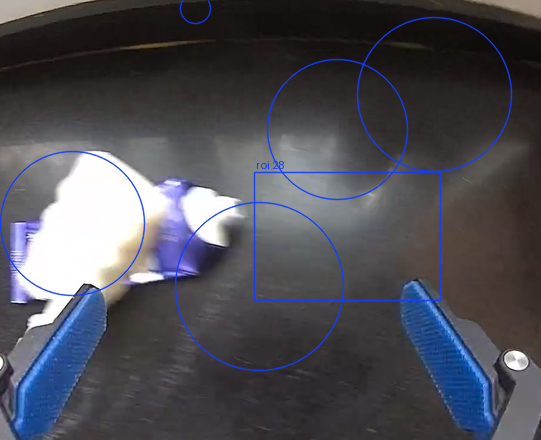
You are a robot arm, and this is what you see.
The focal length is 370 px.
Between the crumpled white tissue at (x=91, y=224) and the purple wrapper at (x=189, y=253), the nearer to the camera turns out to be the crumpled white tissue.
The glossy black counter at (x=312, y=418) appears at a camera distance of 17.9 cm.
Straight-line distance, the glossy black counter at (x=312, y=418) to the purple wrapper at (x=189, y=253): 11.4 cm.
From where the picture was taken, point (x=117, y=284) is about 18.8 cm away.
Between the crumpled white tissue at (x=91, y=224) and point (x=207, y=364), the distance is 9.7 cm.
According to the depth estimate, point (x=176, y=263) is 19.7 cm from the camera.
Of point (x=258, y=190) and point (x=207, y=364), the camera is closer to point (x=207, y=364).
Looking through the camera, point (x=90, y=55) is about 26.3 cm away.
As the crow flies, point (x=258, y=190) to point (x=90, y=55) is 19.6 cm.
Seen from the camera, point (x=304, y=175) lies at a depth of 22.5 cm.
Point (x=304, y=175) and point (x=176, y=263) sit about 9.4 cm from each other.
